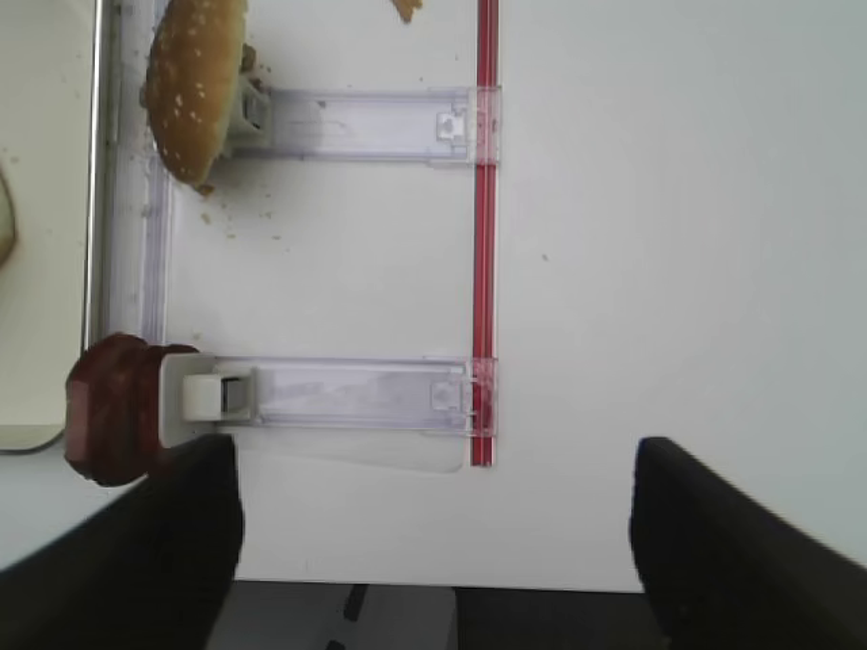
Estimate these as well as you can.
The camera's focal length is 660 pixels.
Q: Robot, how far forward along the gripper's pointing direction is the red strip at (482, 305) from your fingertips (cm)? Round it.
A: 20 cm
Q: is it lined up with the red strip at (482, 305) within 3.8 cm or not
True or false?
A: false
